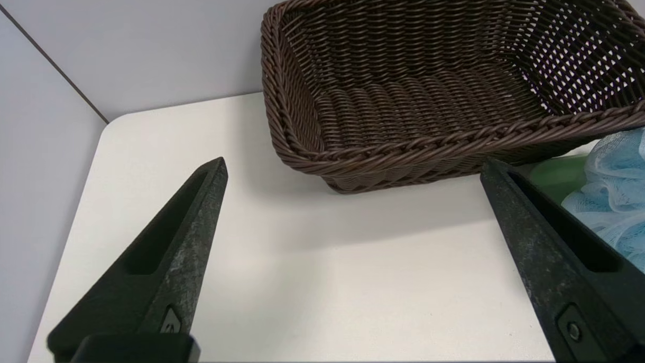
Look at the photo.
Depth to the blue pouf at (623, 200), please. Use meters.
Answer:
0.209 meters
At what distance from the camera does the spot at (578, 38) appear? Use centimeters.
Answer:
30.1 centimeters
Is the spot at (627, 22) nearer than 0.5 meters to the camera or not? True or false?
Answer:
true
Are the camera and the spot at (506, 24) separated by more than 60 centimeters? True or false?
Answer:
false
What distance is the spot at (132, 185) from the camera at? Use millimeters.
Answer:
353 millimeters
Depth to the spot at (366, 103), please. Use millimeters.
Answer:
364 millimeters
